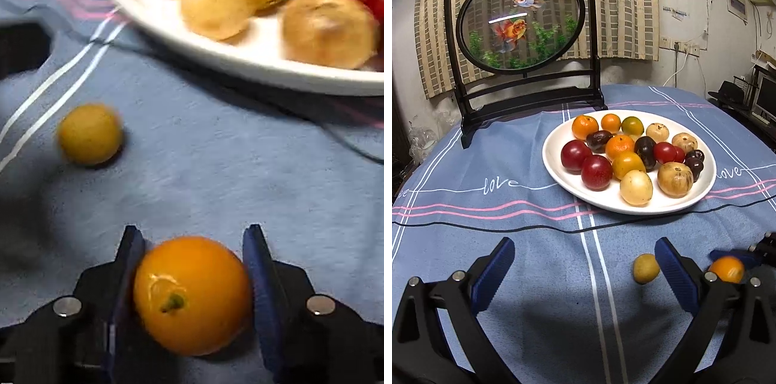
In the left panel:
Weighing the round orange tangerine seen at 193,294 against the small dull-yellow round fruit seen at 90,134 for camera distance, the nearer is the round orange tangerine.
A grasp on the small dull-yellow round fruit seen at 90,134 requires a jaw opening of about 2.8 cm.
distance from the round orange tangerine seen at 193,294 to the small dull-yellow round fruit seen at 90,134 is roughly 8.0 cm
